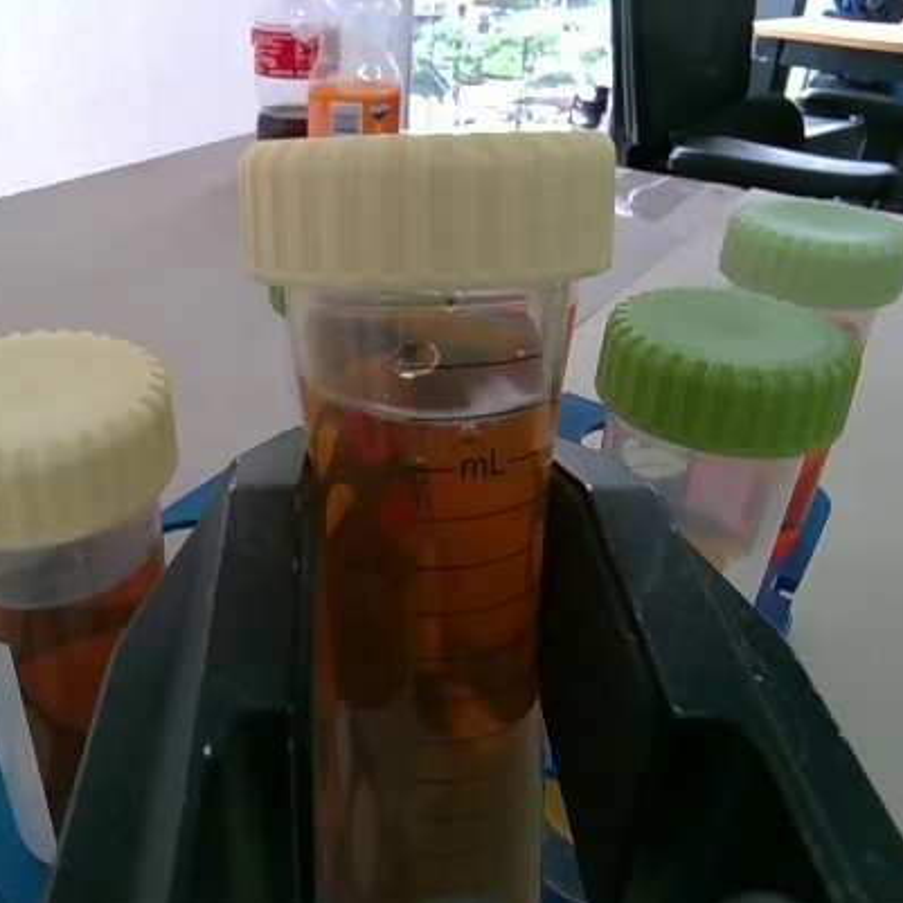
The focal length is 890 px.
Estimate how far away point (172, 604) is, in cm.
6.9
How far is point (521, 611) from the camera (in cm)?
8.2
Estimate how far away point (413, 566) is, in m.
0.079
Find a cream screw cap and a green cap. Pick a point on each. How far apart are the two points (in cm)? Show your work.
Cream screw cap: at (25, 440), depth ≈ 11.0 cm
Green cap: at (708, 368), depth ≈ 13.2 cm
Gap across the image ≈ 9.5 cm
Depth gap = 13.2 - 11.0 = 2.2 cm
Straight-line distance = √(gap across the image² + depth gap²) = √(9.5² + 2.2²) = 9.8 cm
